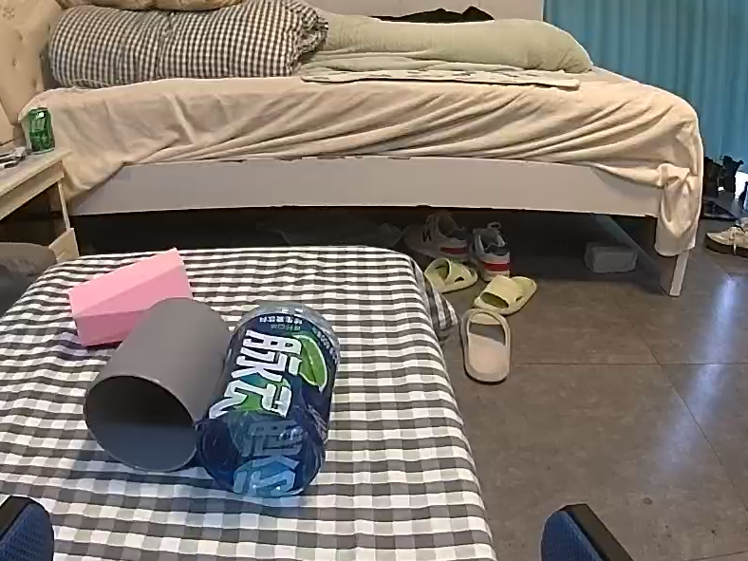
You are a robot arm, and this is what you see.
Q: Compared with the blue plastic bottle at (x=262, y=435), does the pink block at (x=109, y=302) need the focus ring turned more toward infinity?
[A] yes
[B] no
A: A
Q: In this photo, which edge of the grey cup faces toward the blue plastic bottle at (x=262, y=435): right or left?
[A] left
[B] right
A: B
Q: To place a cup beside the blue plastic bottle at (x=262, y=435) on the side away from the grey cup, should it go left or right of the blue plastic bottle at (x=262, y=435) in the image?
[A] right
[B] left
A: A
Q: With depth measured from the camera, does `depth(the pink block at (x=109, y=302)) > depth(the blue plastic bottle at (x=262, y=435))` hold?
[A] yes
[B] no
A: A
